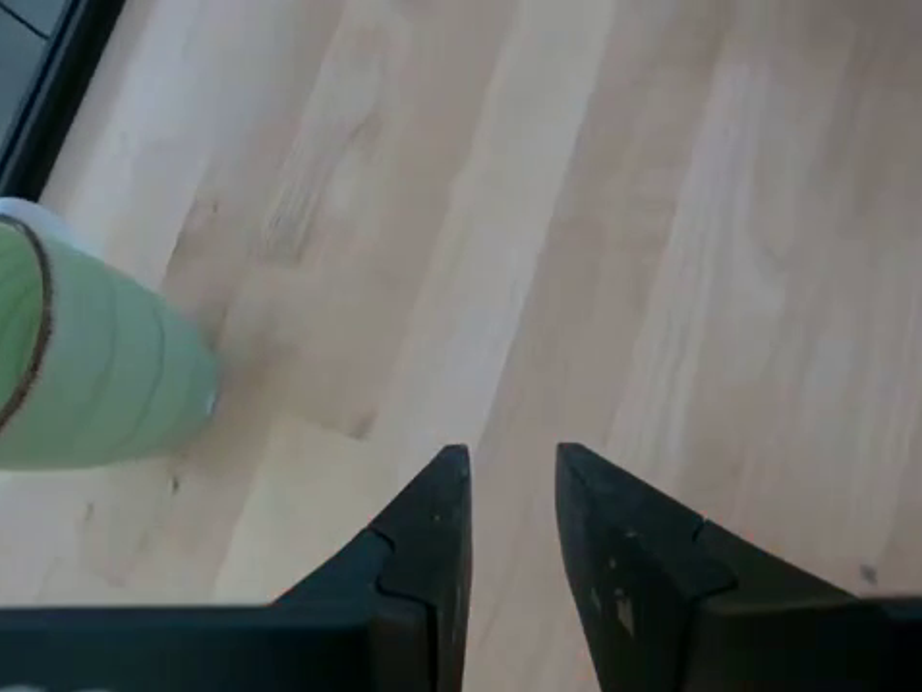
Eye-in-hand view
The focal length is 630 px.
How far is the round light-green cup beyond where the jaws currently end, along the gripper axis in centimeters?
8.3
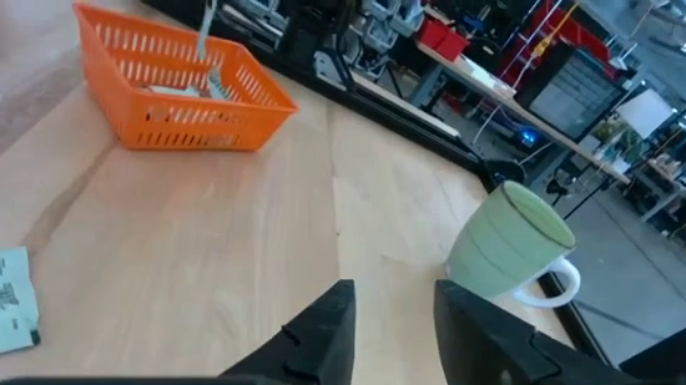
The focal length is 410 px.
How far is the green cup beyond where the jaws currently end, along the gripper axis in centimeters?
22.5
